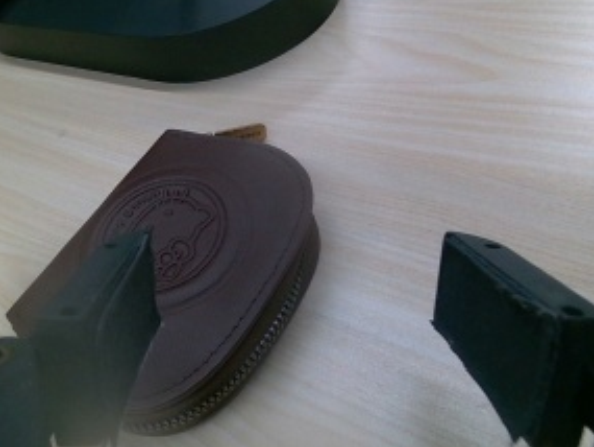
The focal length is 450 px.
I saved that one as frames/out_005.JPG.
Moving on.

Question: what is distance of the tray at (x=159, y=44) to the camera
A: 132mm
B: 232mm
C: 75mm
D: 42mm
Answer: B

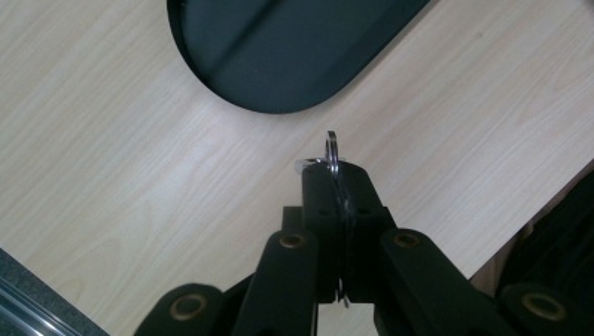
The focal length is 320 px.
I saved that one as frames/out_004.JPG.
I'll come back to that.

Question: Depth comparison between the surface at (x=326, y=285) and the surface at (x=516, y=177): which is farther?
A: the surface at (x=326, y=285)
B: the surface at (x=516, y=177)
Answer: B

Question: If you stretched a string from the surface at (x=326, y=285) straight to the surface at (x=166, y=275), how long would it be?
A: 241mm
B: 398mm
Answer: A

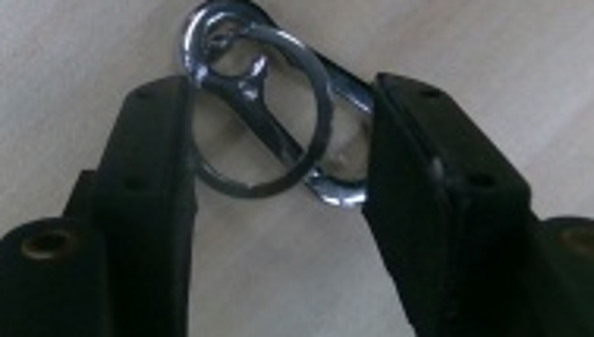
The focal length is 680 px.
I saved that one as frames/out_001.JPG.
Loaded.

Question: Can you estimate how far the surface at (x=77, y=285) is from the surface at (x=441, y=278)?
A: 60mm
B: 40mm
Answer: B

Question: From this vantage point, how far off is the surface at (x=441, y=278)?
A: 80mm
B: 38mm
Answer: A

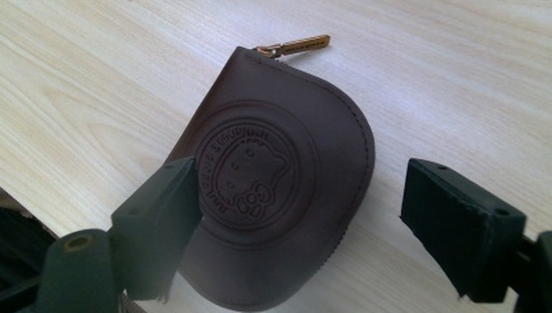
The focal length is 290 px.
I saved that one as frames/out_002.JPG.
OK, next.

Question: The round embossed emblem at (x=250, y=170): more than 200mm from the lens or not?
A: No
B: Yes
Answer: A

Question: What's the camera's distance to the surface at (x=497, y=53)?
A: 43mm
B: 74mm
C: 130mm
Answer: C

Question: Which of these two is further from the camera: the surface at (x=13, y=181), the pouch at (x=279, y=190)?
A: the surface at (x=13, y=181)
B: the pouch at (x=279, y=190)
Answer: A

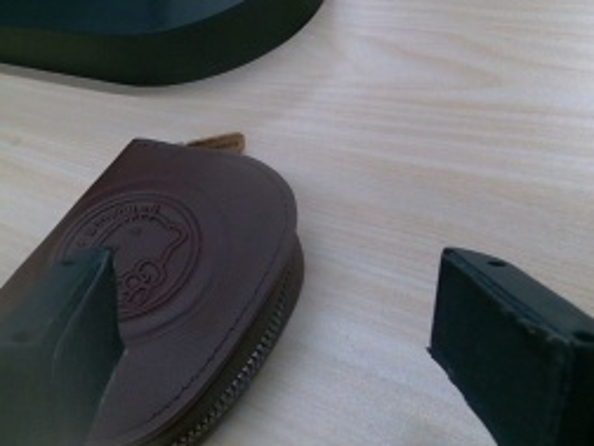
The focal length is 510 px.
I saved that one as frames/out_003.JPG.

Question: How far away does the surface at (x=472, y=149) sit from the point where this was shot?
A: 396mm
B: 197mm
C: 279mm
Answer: B

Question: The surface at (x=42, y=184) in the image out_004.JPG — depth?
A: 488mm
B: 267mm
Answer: B

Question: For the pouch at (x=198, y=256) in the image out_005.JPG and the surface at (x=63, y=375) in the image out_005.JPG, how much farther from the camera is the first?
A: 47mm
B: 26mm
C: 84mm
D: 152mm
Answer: C

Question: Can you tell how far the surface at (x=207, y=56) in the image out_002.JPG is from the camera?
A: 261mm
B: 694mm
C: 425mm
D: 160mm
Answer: D

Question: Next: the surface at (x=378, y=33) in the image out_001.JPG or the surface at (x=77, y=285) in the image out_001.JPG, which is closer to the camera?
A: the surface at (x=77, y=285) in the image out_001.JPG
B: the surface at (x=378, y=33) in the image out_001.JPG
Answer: A

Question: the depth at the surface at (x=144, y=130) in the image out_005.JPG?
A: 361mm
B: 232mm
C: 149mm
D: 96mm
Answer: B

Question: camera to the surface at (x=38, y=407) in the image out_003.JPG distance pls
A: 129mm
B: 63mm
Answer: B

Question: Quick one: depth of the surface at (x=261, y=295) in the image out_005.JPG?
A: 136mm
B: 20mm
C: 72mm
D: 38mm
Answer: A

